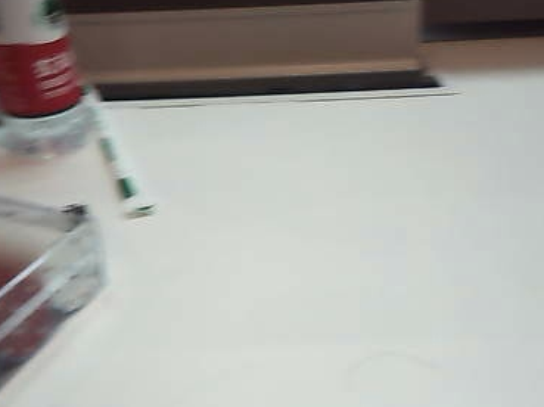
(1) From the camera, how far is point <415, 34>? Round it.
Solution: Estimated at 69 centimetres.
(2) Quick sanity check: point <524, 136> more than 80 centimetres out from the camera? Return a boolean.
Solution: false
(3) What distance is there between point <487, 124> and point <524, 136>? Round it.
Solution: 3 centimetres
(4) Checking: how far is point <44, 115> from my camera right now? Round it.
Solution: 49 centimetres.
